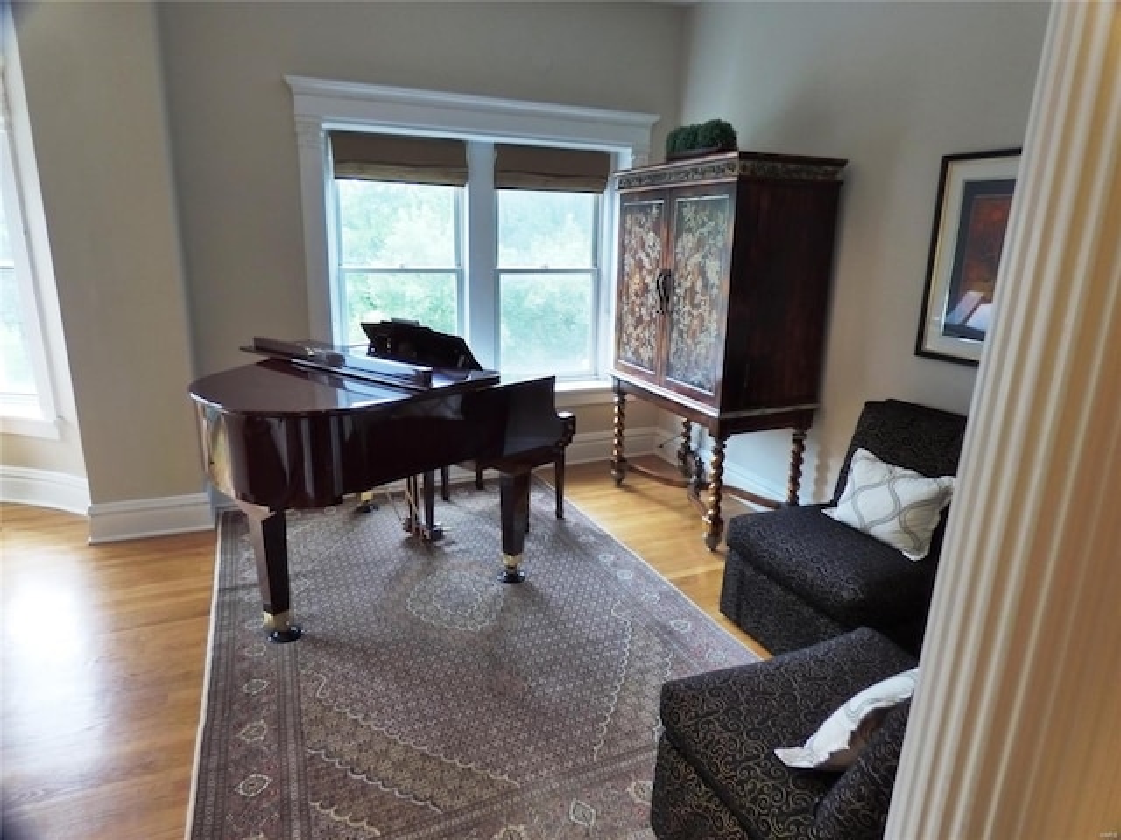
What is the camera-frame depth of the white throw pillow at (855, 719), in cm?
140.0
